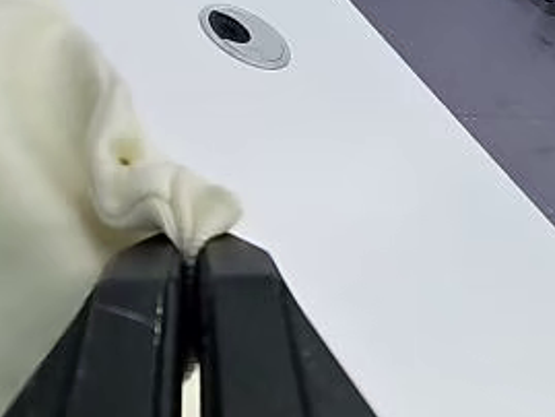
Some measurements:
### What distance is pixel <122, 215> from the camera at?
95 millimetres.

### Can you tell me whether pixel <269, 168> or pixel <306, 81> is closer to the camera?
Pixel <269, 168>.

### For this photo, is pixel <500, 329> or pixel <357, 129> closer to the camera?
Pixel <500, 329> is closer to the camera.

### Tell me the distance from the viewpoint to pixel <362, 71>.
Pixel <362, 71> sits about 414 millimetres away.

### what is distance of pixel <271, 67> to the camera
It's roughly 362 millimetres from the lens.

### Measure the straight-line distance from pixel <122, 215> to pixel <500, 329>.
Roughly 252 millimetres in a straight line.

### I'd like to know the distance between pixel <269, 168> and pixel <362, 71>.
Approximately 145 millimetres.

